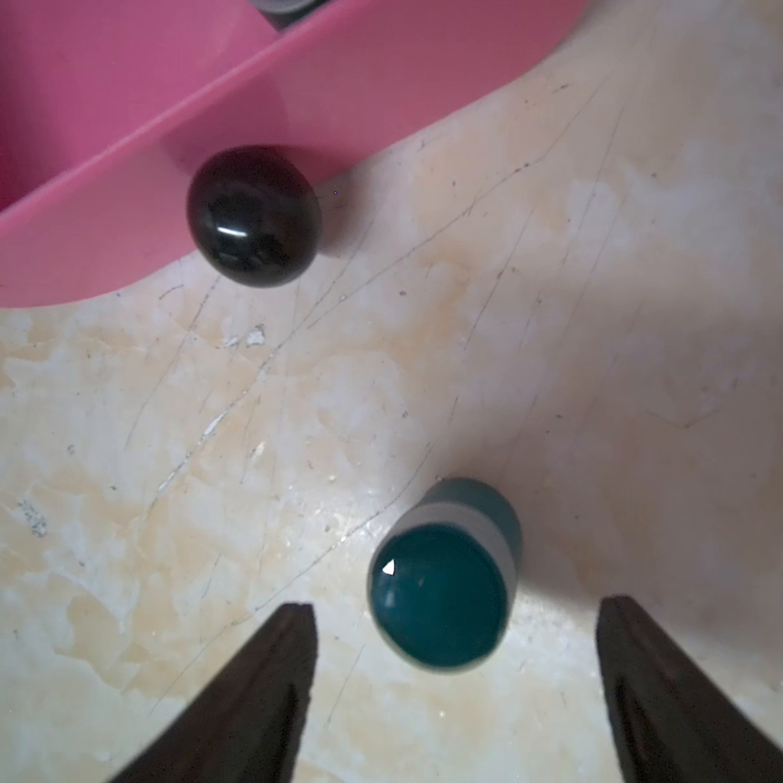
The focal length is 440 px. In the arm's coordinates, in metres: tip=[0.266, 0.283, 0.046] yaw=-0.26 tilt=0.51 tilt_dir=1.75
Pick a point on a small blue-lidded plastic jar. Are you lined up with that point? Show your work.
Small blue-lidded plastic jar: at (444, 569)
Where the gripper would land: (454, 632)
Offset right in the image ≈ -0.001 m
Offset up in the image ≈ 0.013 m
Image right, in the arm's axes = (cos(yaw), sin(yaw)) = (cos(-0.26), sin(-0.26)) = (0.966, -0.257)
Image up, in the arm's axes = (-sin(yaw), cos(yaw)) = (0.257, 0.966)
Move = offset right · image right + offset up · image up = -0.001 · (0.966, -0.257) + 0.013 · (0.257, 0.966) = (0.002, 0.013) m
New position = tip + move = (0.266, 0.283) + (0.002, 0.013) = (0.268, 0.296) m
Length of the move = √(0.002² + 0.013²) = 0.013 m
Lined up (within 0.02 m)? 0.013 < 0.02, so yes
